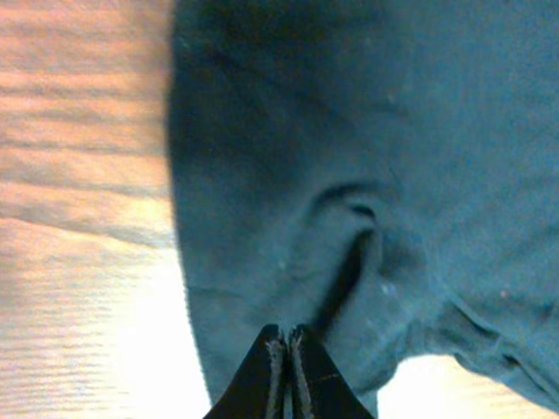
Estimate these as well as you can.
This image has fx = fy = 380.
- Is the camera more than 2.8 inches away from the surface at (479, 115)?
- yes
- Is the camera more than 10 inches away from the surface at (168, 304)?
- no
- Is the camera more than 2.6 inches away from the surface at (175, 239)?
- yes
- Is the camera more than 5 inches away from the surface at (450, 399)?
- yes
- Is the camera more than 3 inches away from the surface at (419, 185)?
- yes
